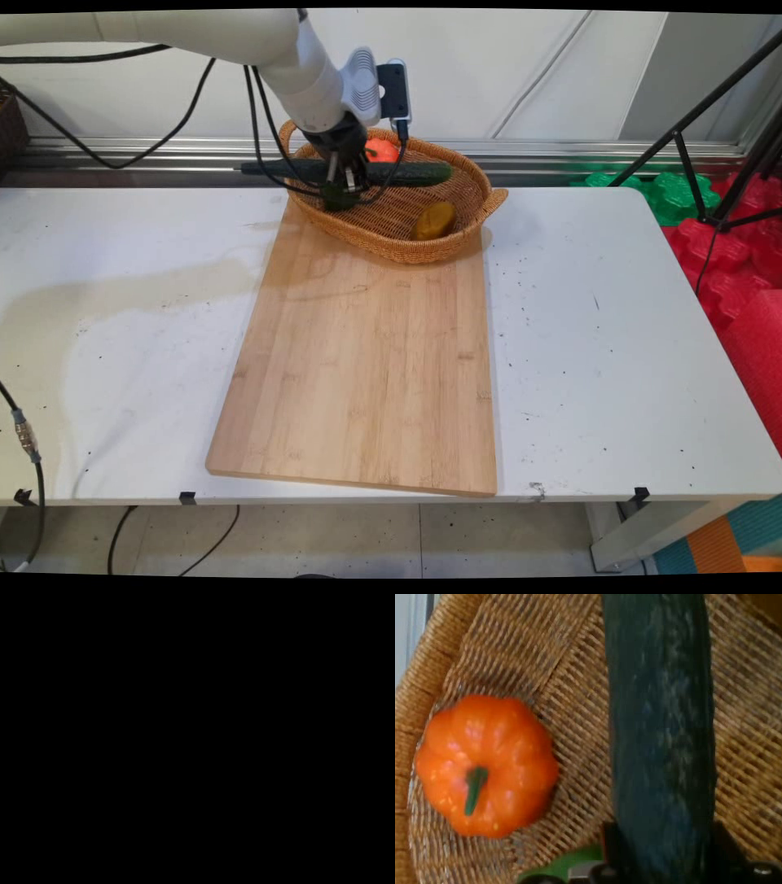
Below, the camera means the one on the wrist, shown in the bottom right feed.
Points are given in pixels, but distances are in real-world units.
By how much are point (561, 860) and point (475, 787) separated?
0.063 metres

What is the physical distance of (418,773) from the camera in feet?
0.997

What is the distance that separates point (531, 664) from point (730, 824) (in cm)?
14.3

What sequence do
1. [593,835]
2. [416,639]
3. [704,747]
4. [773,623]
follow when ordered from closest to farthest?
[704,747]
[773,623]
[593,835]
[416,639]

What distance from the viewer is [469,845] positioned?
346 millimetres

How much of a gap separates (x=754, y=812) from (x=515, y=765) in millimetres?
124

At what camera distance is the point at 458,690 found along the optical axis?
31.7 cm

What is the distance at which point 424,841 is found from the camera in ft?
1.085

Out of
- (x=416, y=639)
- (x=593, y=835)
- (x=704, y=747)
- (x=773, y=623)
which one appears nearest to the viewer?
(x=704, y=747)

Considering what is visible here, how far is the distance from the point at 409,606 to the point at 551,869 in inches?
10.05

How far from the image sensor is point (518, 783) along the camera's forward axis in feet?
0.954

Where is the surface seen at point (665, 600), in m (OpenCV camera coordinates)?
(0.022, -0.039, 0.159)

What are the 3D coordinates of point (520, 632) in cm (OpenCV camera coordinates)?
(-3.9, -6.0, 31.6)

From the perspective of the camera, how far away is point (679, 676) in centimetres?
15.8

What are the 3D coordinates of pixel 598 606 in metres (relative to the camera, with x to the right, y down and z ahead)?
(0.005, -0.075, 0.318)

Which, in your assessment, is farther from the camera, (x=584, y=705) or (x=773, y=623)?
(x=584, y=705)

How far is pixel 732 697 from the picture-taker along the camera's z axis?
0.954ft

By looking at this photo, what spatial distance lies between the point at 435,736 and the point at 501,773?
0.137 feet

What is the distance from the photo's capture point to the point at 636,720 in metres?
0.161

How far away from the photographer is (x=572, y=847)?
0.332 meters

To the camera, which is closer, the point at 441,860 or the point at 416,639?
the point at 441,860

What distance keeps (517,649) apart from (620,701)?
16.7cm

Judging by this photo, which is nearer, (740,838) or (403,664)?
(740,838)
